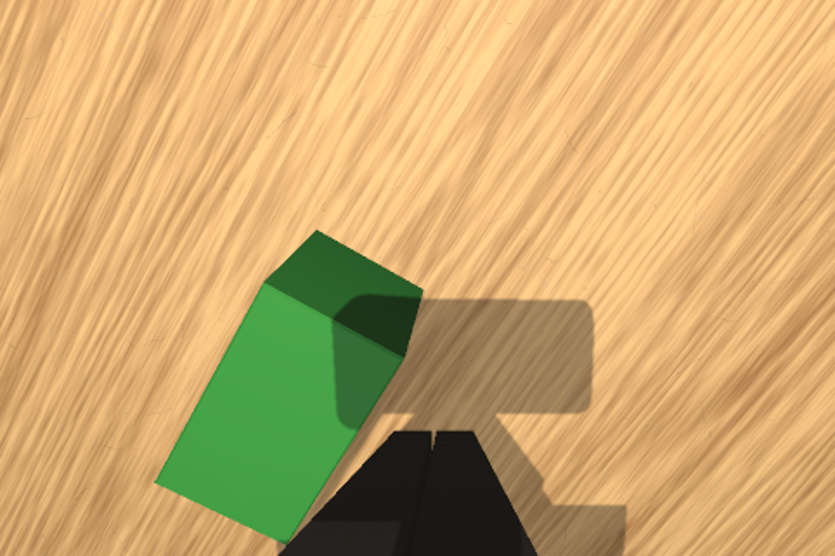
Prompt: Work out how the tool tip must move in its own frame to touch the point at (16,172).
[1] right by 18.2 centimetres; down by 3.2 centimetres; forward by 14.6 centimetres [2] left by 18.2 centimetres; down by 3.2 centimetres; forward by 14.6 centimetres [3] right by 18.2 centimetres; up by 3.2 centimetres; forward by 14.6 centimetres [4] left by 18.2 centimetres; up by 3.2 centimetres; forward by 14.6 centimetres
Response: [4]

Prompt: how much distance between gripper fingers and the block located at (293,387)
[1] 26.9 centimetres [2] 6.4 centimetres [3] 16.7 centimetres [4] 10.3 centimetres
Response: [4]

Prompt: What is the depth gap between the gripper fingertips and the point at (499,276), along the approach direction only?
[1] 6.7 centimetres [2] 14.7 centimetres
Response: [2]

